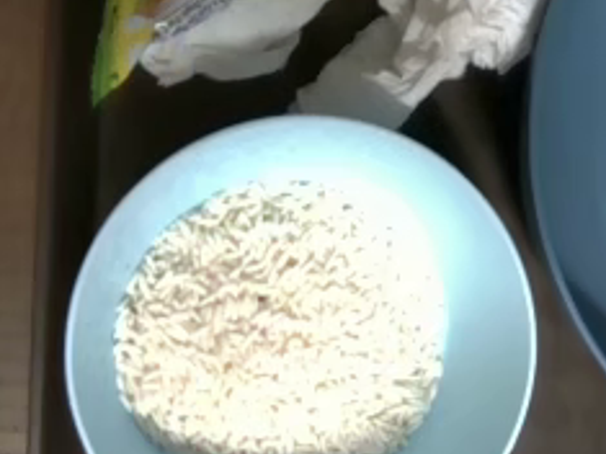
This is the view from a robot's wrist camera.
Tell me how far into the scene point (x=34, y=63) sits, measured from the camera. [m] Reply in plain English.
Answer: It's about 0.250 m away.
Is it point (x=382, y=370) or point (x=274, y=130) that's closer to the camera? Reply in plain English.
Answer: Point (x=274, y=130) is in front.
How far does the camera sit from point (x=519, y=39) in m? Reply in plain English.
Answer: I'd say 0.226 m.
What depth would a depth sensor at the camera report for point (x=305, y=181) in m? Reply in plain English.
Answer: The camera is 0.246 m from point (x=305, y=181).
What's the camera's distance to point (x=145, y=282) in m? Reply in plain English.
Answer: About 0.235 m.
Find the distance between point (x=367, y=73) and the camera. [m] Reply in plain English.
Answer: 0.236 m.
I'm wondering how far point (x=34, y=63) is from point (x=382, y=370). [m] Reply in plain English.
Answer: Best guess: 0.135 m.
